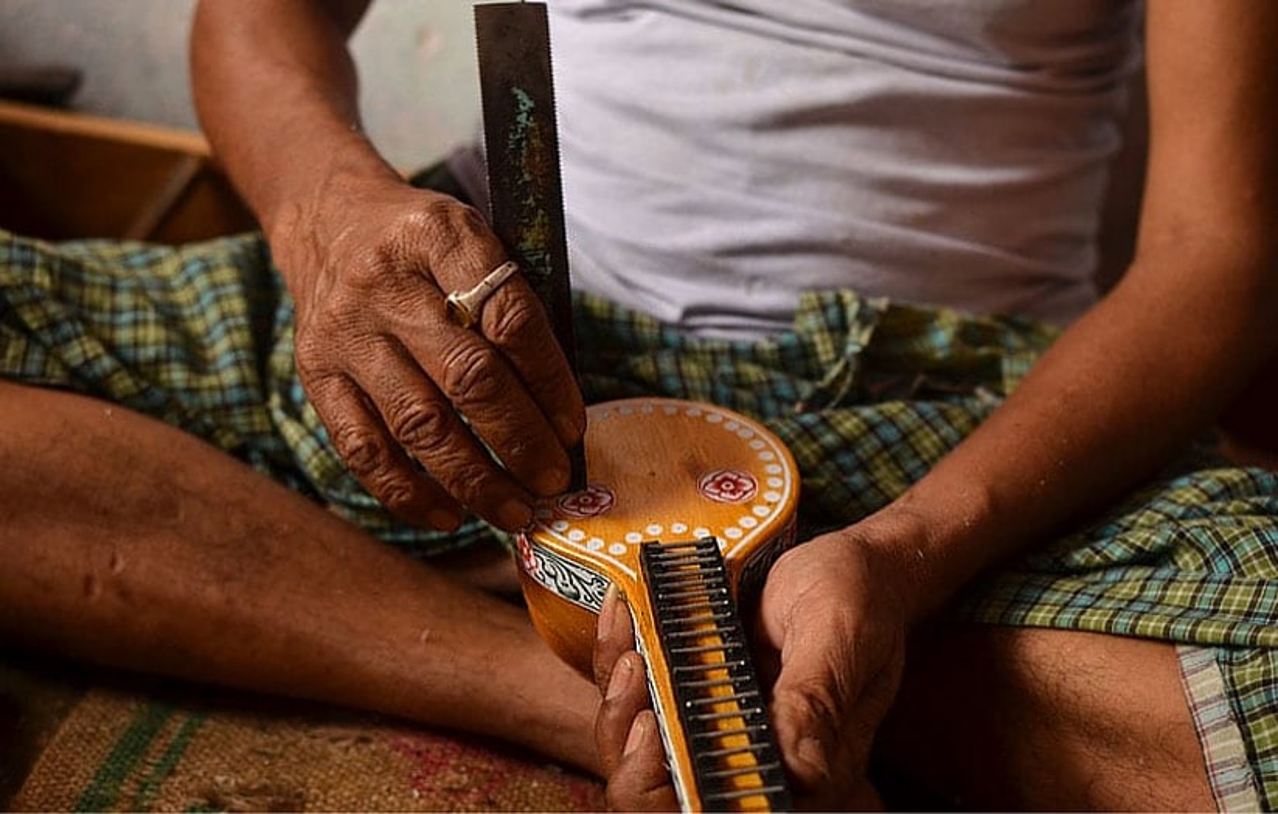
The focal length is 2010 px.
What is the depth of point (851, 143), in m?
0.658
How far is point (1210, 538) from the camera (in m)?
0.573
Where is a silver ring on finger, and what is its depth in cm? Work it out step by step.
Location: (477, 295)
Endpoints: (451, 319), (516, 263)
Apparent span = √((516 - 451)² + (319 - 263)²) = 86 px
Real span ≈ 2.2 cm
Depth = focal length · real span / apparent span = 2010 · 2.2 / 86 = 51.4 cm
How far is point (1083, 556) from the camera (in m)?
0.594
